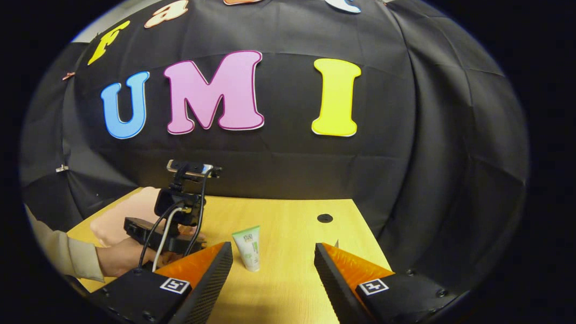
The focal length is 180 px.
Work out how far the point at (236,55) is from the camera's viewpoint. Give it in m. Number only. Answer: 0.449
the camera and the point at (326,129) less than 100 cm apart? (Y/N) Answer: Y
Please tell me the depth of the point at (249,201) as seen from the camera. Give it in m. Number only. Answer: 0.666
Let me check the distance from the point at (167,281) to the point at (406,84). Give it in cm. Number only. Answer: 86.4
